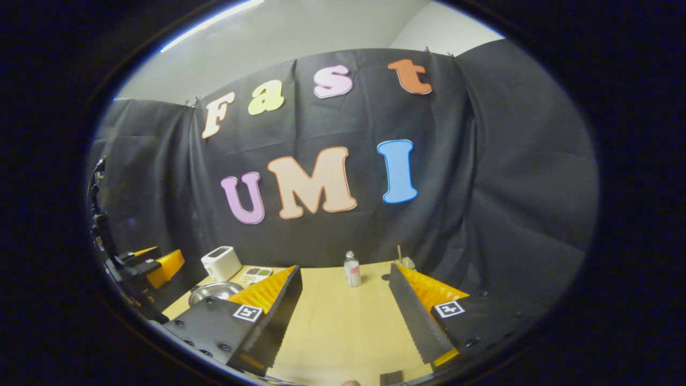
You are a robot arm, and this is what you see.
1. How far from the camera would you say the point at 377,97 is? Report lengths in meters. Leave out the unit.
0.634
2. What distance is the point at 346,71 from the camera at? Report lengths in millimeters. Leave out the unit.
616
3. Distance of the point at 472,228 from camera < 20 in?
No
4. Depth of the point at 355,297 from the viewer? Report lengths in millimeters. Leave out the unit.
564
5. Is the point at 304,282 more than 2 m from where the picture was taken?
No
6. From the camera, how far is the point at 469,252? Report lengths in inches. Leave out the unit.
27.4
